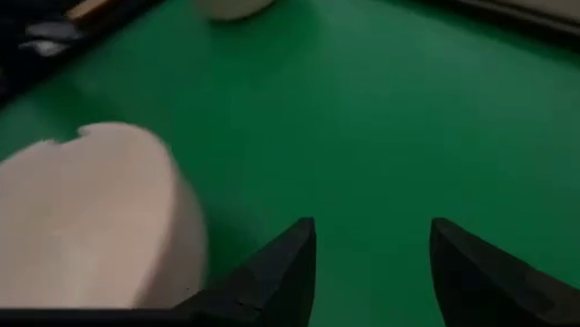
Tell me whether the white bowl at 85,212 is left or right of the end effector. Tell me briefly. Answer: Confirmed: left.
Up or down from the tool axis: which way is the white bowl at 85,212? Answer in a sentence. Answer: Go down.
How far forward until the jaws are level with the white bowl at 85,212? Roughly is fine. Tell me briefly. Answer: Roughly 5 inches.
